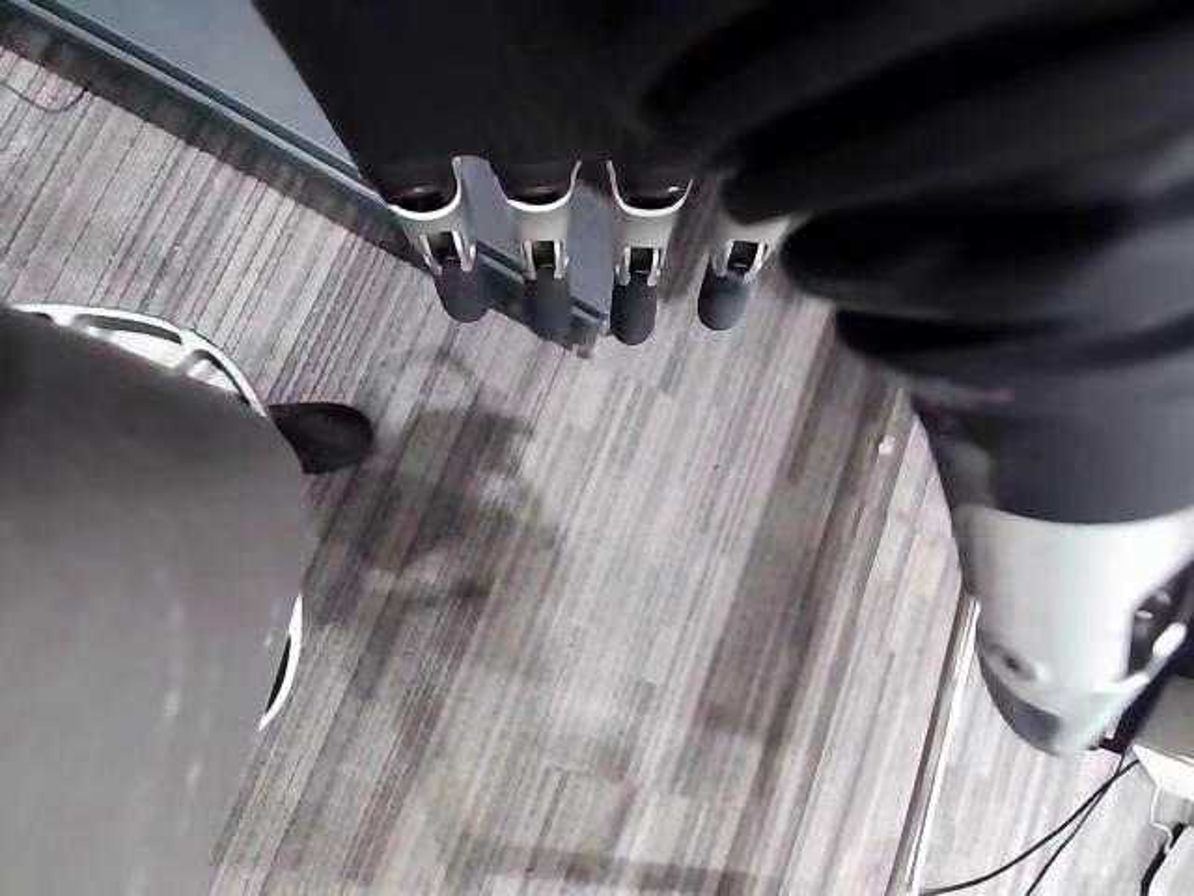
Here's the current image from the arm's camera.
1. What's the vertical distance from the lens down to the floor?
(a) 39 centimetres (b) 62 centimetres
b
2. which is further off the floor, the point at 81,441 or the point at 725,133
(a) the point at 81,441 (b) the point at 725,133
b
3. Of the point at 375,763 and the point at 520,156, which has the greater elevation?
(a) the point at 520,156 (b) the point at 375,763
a
